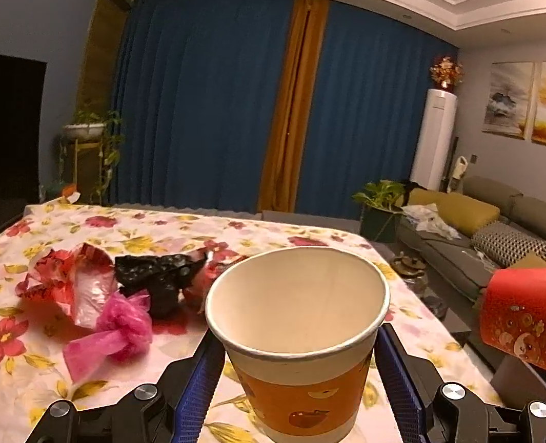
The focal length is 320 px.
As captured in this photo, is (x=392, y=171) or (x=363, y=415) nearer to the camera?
(x=363, y=415)

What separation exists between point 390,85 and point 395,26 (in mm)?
733

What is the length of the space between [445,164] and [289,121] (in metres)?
1.763

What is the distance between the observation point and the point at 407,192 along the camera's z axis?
2.695 metres

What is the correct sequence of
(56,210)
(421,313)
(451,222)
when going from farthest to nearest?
(451,222), (56,210), (421,313)

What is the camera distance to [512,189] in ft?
6.770

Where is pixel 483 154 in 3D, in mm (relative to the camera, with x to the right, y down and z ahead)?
(2090, -736, 2585)

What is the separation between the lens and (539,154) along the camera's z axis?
6.086 feet

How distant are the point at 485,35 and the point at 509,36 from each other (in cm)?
30.5

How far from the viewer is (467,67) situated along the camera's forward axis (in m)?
2.787

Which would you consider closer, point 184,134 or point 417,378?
point 417,378

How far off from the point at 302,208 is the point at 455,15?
2.802 metres

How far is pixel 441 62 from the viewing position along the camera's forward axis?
280.6 centimetres

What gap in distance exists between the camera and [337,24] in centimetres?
276.1

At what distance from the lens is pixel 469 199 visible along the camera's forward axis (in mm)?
2363

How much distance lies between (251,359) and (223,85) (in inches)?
123.48

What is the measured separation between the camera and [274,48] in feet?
9.178

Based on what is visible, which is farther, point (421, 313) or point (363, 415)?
point (421, 313)

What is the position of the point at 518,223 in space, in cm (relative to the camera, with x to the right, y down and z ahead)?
(189.3, -4.4, 188.1)

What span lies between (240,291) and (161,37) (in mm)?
3342

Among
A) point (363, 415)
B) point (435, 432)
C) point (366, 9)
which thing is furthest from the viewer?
point (366, 9)

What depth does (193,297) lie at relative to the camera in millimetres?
325

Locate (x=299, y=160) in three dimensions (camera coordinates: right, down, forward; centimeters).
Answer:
(26.4, -63.0, 314.2)
